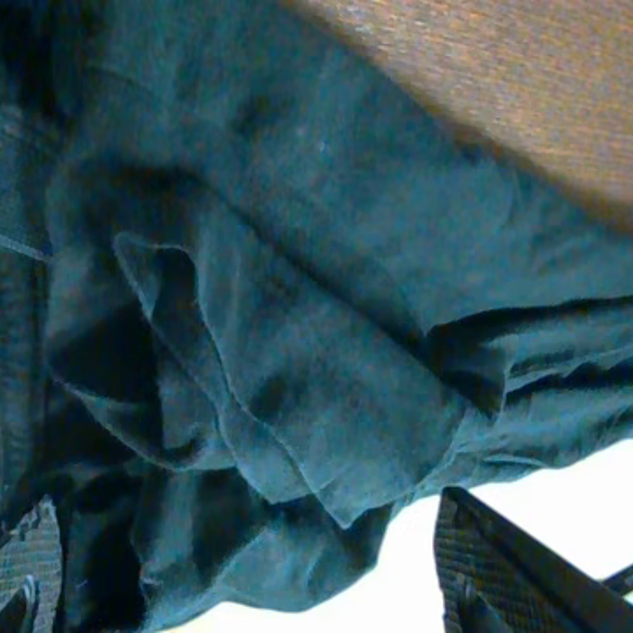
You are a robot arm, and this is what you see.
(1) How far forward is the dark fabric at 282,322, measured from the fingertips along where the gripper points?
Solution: 48 mm
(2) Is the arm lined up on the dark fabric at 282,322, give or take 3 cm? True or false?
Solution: True
